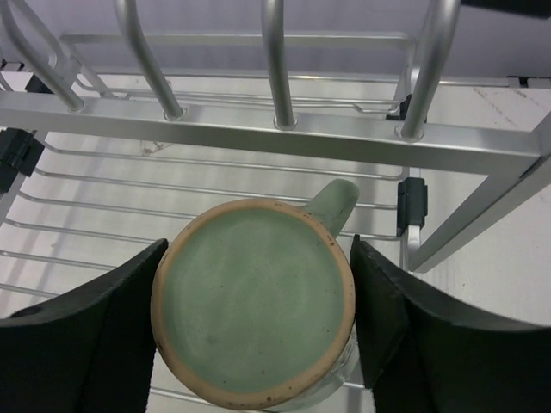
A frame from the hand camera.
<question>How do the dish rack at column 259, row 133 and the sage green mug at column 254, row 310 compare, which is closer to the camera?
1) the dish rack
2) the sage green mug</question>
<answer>1) the dish rack</answer>
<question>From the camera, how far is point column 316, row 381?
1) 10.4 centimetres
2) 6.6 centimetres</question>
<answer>1) 10.4 centimetres</answer>
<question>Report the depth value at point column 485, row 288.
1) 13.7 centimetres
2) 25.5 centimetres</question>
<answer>2) 25.5 centimetres</answer>
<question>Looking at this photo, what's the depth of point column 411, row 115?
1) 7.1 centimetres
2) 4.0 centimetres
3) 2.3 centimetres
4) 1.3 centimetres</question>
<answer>1) 7.1 centimetres</answer>
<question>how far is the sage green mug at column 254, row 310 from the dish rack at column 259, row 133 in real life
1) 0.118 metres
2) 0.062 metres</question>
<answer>2) 0.062 metres</answer>
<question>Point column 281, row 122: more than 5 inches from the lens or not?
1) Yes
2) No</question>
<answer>2) No</answer>
